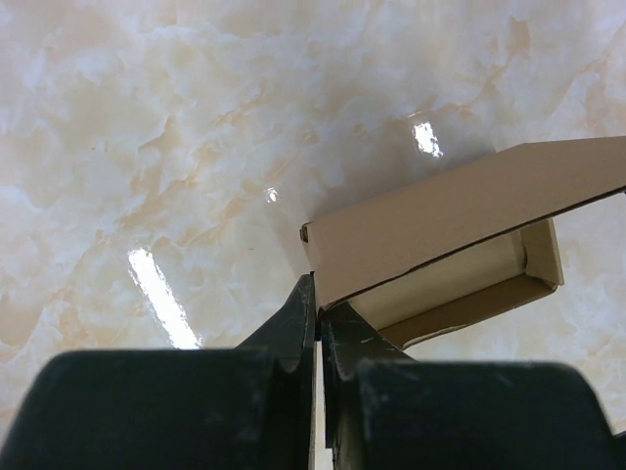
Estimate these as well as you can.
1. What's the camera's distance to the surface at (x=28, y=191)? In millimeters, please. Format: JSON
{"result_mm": 221}
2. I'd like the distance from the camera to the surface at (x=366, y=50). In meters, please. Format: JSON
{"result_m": 0.218}
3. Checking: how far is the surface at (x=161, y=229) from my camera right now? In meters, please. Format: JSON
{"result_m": 0.228}
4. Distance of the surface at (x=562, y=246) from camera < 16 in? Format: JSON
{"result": true}
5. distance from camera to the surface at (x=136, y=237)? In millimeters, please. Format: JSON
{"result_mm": 228}
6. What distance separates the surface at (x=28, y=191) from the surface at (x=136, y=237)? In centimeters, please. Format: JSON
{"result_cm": 6.6}
